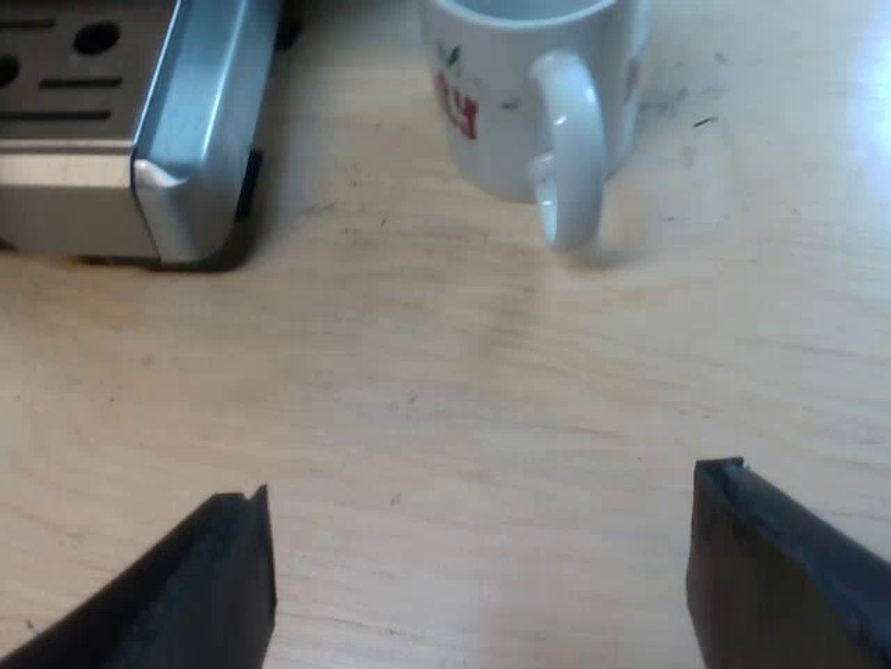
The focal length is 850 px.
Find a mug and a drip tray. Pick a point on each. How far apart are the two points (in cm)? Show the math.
Mug: pixel (489, 98), depth ≈ 30.0 cm
Drip tray: pixel (188, 126), depth ≈ 32.0 cm
Gap in the image plane ≈ 11.2 cm
Depth gap = 32.0 − 30.0 = 2.0 cm
Total distance = √(gap in the image plane² + depth gap²) = √(11.2² + 2.0²) = 11.4 cm
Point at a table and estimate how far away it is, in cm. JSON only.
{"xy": [418, 363], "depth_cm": 32.6}
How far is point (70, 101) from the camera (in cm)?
32.3
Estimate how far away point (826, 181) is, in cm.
34.5
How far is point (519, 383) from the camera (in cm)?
31.9
